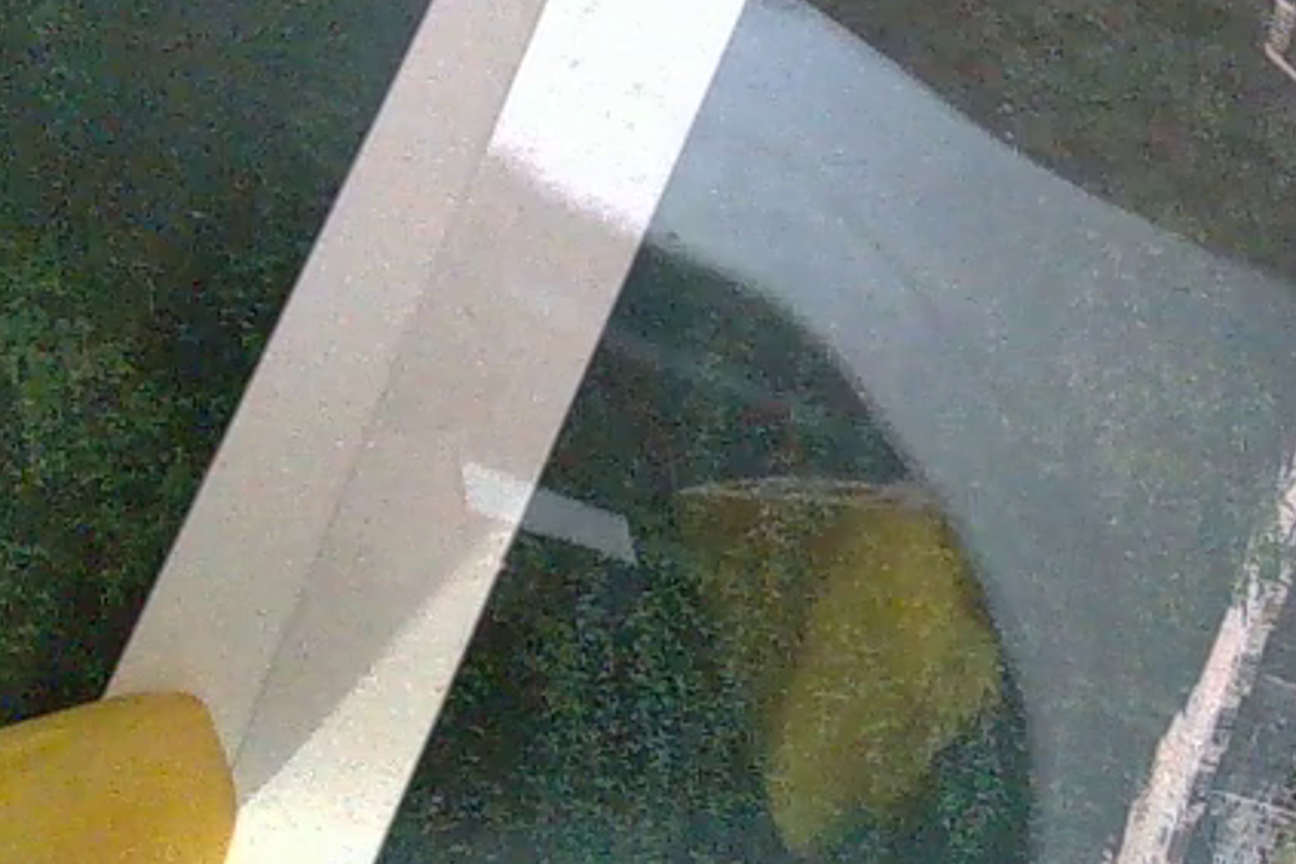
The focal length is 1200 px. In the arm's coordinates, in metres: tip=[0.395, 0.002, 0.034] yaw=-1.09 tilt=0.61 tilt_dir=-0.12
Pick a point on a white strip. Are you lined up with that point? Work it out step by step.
White strip: at (323, 586)
Where the gripper would land if it went straight down: (716, 684)
Error right in the image ≈ -0.034 m
Error up in the image ≈ 0.012 m
Image right, in the arm's axes = (cos(yaw), sin(yaw)) = (cos(-1.09), sin(-1.09)) = (0.462, -0.887)
Image up, in the arm's axes = (-sin(yaw), cos(yaw)) = (0.887, 0.462)
Move = error right × image right + error up × image up = -0.034 × (0.462, -0.887) + 0.012 × (0.887, 0.462) = (-0.005, 0.036) m
New position = tip + move = (0.395, 0.002) + (-0.005, 0.036) = (0.390, 0.038) m
Length of the move = √((-0.005)² + 0.036²) = 0.036 m
Lined up (within 0.02 m)? 0.036 ≥ 0.02, so no
